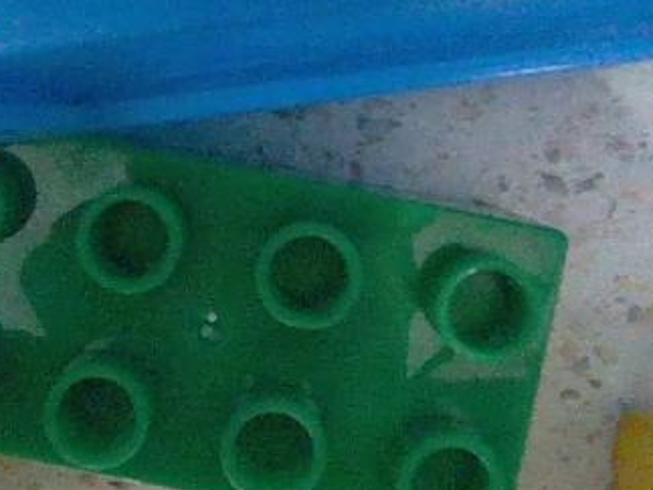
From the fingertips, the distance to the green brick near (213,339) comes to 26 mm.
